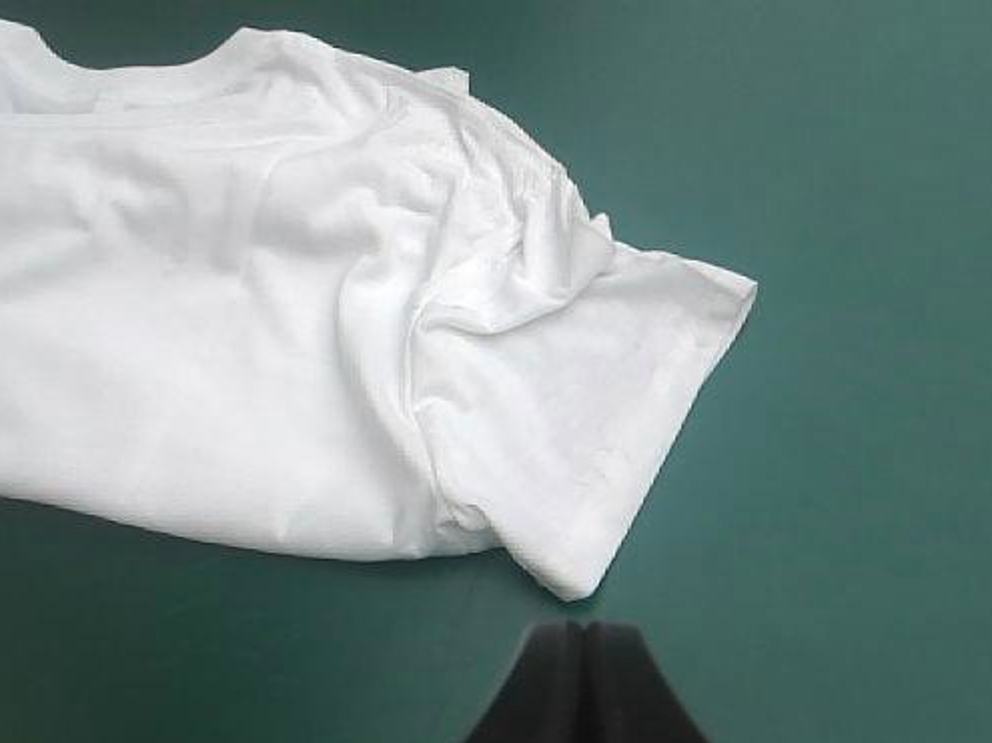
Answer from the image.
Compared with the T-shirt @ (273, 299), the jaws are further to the right in the image.
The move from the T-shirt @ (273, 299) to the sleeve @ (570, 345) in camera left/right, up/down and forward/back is 14.3 centimetres to the right, 2.3 centimetres down and 0.6 centimetres back.
